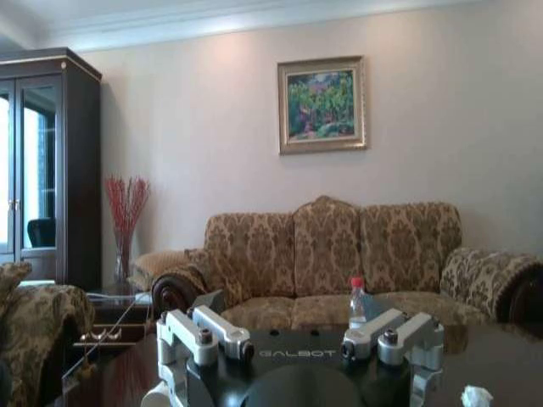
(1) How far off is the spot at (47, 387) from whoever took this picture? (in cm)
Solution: ~113.8 cm
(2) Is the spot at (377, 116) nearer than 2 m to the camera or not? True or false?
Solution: false
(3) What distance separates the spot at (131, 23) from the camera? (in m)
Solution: ~2.800 m
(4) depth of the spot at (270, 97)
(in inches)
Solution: ~103.7 in
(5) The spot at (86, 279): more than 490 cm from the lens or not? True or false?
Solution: false
